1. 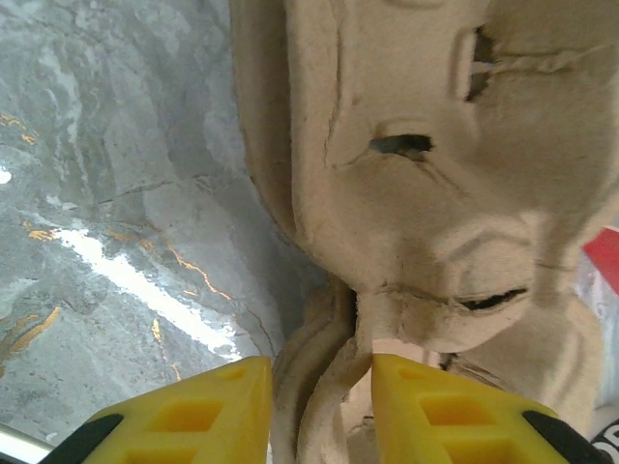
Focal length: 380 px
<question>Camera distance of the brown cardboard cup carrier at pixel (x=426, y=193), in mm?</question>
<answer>91</answer>
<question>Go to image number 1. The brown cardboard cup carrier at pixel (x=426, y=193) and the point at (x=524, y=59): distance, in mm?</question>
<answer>44</answer>
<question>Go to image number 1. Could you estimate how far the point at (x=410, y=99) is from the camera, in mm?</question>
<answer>105</answer>
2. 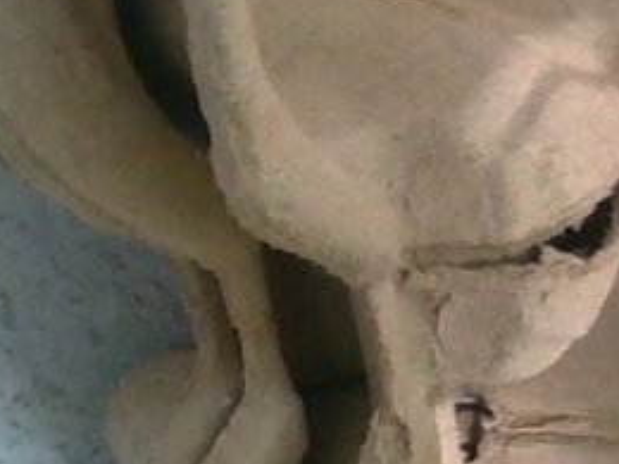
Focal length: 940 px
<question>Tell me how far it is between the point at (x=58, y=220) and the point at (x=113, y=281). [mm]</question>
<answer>13</answer>
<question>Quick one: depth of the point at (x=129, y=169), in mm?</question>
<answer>87</answer>
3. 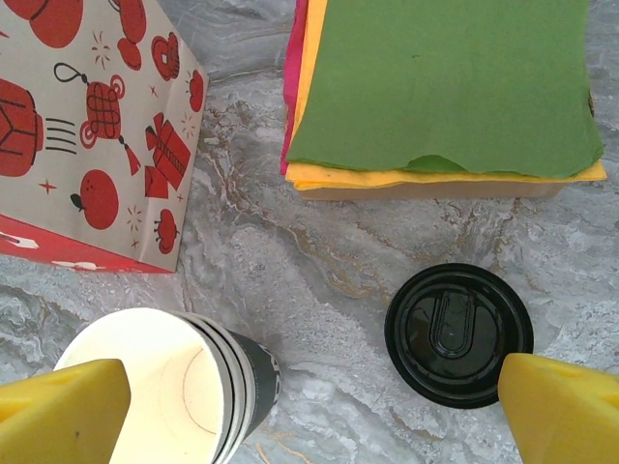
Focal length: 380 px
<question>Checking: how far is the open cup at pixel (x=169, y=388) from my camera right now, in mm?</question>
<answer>245</answer>
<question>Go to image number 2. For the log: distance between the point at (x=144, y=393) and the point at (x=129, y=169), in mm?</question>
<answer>57</answer>
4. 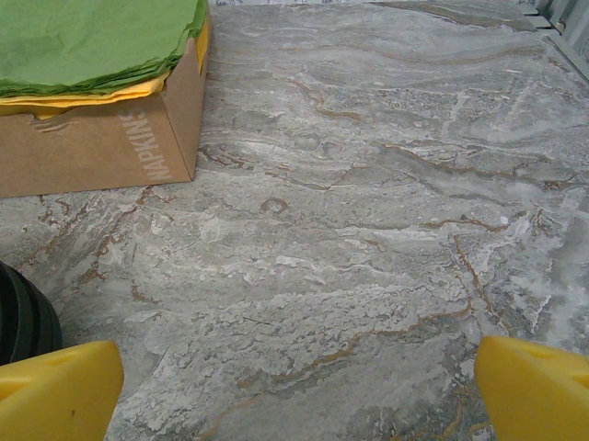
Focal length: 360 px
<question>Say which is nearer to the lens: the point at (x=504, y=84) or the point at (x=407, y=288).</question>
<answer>point at (x=407, y=288)</answer>
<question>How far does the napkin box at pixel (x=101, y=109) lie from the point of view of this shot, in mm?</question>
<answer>158</answer>
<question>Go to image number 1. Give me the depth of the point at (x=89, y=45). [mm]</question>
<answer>100</answer>
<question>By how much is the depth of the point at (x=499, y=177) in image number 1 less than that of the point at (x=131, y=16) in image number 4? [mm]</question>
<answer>112</answer>
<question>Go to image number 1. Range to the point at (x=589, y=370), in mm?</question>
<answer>109</answer>
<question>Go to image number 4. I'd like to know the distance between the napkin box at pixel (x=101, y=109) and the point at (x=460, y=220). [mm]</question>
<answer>184</answer>
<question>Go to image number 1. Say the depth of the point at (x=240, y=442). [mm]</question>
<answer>62</answer>
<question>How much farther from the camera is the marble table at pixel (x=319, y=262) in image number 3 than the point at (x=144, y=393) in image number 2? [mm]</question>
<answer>181</answer>
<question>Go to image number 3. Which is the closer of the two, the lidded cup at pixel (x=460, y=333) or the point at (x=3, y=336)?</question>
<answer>lidded cup at pixel (x=460, y=333)</answer>
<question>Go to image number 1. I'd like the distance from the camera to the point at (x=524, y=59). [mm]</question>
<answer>96</answer>
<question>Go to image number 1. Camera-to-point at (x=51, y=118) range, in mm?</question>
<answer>102</answer>
